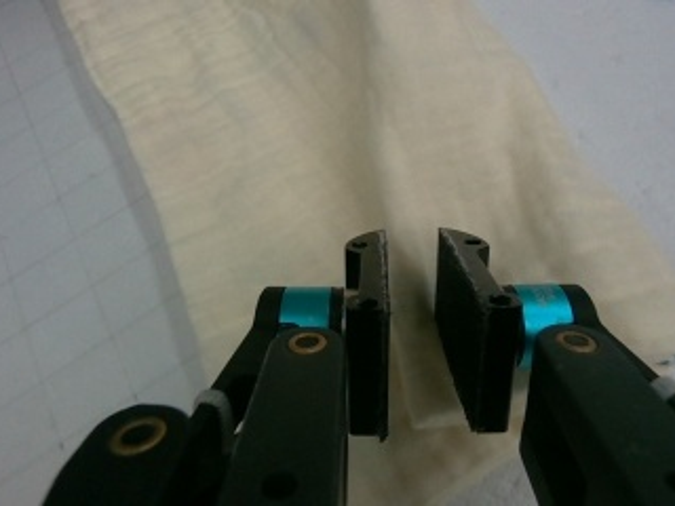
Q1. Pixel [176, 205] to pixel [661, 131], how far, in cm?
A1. 15.3 cm

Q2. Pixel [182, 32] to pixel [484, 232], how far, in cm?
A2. 14.5 cm

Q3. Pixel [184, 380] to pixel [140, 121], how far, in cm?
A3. 9.8 cm

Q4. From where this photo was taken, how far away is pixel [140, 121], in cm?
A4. 17.2 cm

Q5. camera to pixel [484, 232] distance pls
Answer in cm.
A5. 12.4 cm

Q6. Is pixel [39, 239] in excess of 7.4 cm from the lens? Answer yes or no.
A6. yes

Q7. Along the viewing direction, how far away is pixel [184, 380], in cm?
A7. 13.1 cm

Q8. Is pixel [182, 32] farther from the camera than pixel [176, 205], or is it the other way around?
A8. pixel [182, 32]

